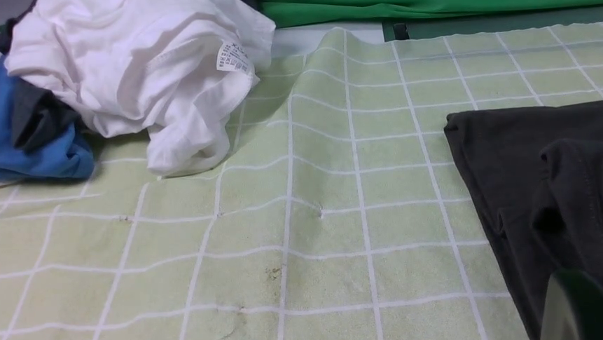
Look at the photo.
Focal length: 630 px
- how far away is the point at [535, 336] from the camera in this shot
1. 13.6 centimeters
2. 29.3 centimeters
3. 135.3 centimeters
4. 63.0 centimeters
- 2. 29.3 centimeters
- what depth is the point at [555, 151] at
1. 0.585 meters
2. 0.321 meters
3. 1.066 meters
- 2. 0.321 meters
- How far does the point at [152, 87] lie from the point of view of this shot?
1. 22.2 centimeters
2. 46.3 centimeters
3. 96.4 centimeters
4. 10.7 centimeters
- 2. 46.3 centimeters
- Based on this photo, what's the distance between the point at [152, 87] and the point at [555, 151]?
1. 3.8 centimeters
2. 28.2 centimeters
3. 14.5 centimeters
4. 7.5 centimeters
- 2. 28.2 centimeters
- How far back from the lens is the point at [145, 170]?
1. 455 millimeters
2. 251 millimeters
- 1. 455 millimeters
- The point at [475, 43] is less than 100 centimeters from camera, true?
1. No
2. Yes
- 2. Yes
